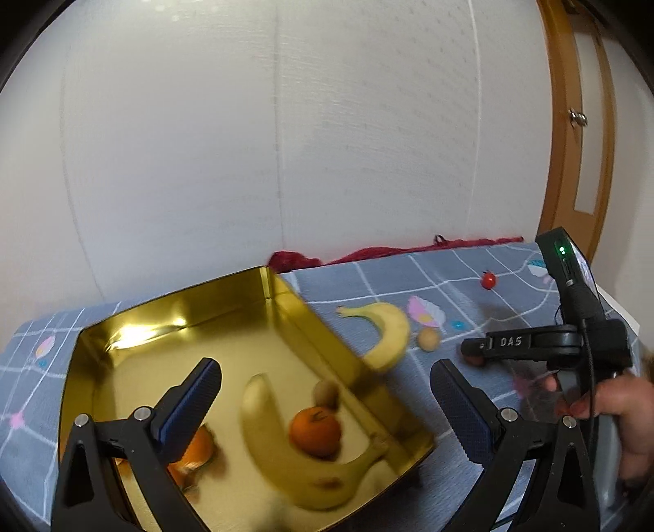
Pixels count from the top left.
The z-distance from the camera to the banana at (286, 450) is 14 cm.
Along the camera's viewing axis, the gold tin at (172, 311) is 27 cm out.
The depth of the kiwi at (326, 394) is 21 cm.
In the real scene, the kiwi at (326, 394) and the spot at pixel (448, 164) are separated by 45 cm, point to point.
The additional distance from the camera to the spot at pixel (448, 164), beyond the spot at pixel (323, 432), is 25 cm.
